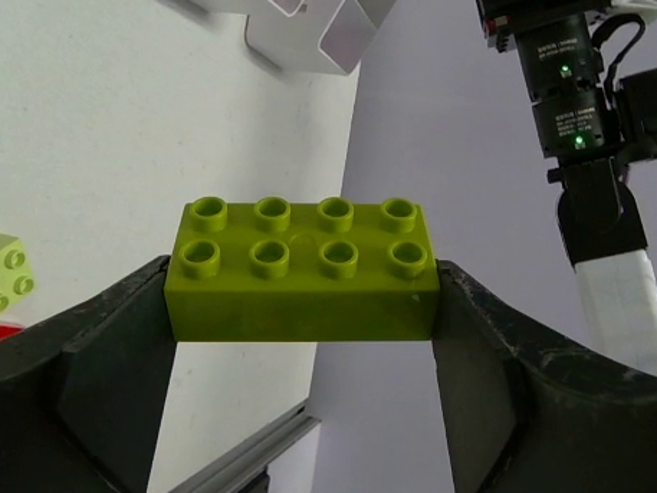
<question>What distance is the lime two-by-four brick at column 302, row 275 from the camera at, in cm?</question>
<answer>13</answer>
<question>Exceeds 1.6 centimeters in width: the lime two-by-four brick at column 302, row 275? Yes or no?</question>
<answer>Yes</answer>
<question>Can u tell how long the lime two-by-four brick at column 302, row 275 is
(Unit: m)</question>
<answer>0.06</answer>
